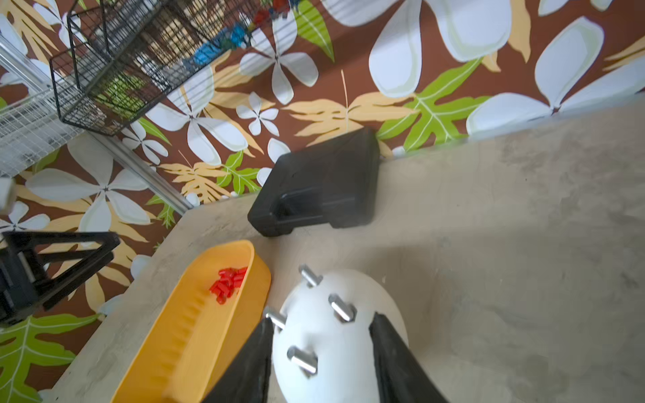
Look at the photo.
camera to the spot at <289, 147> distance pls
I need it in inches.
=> 20.8 inches
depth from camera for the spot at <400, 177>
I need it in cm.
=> 39.3 centimetres
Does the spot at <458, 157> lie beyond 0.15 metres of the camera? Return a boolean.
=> true
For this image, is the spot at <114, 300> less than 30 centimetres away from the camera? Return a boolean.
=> false
